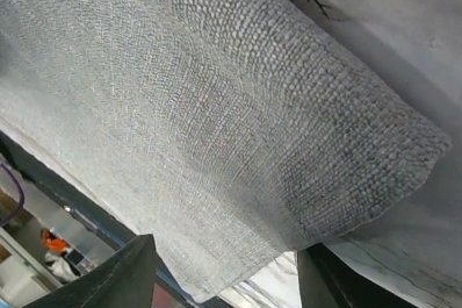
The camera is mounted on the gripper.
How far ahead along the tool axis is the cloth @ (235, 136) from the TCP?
0.010 meters
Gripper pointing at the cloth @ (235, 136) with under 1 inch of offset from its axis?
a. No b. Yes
a
